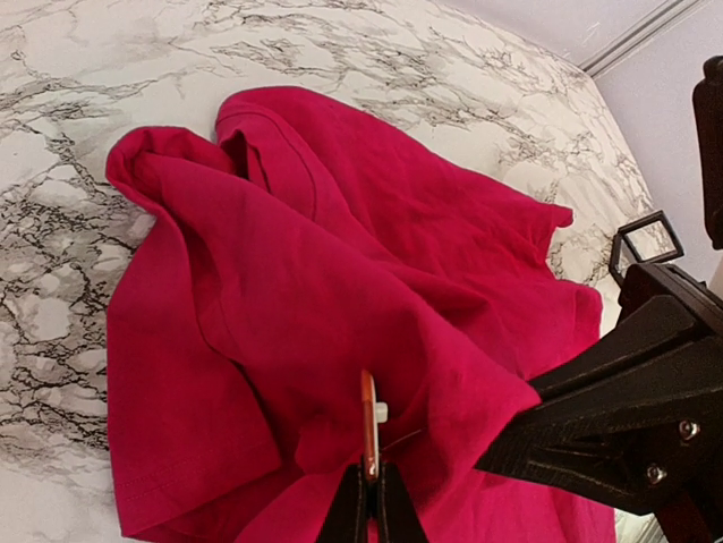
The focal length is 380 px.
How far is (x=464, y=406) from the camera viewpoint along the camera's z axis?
0.282 ft

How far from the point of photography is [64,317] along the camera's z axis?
0.146m

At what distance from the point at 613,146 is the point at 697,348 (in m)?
0.601

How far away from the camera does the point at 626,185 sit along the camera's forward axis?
1.624 feet

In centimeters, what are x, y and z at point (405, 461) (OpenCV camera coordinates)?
(1.3, 5.6, 10.3)

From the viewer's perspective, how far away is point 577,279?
336 millimetres

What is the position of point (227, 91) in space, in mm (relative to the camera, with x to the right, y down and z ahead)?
(-90, -120, 226)

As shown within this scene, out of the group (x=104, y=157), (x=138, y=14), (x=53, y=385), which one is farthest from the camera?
(x=138, y=14)

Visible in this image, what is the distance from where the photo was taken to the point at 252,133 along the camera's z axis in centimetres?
17.9

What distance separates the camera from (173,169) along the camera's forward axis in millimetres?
147

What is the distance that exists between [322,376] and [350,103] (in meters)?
0.215

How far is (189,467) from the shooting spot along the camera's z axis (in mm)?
140

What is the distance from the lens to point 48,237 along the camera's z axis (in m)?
0.152

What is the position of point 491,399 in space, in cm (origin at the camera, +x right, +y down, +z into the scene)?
(3.1, 3.1, 8.5)

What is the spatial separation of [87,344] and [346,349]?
130mm

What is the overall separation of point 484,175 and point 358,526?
28.3 centimetres

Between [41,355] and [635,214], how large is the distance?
677 millimetres

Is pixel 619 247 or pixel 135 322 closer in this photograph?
pixel 135 322

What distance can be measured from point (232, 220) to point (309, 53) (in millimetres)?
204

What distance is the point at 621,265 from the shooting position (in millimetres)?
381

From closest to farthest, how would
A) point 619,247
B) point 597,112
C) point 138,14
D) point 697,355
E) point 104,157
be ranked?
point 697,355 → point 104,157 → point 138,14 → point 619,247 → point 597,112

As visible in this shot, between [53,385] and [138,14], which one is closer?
[53,385]
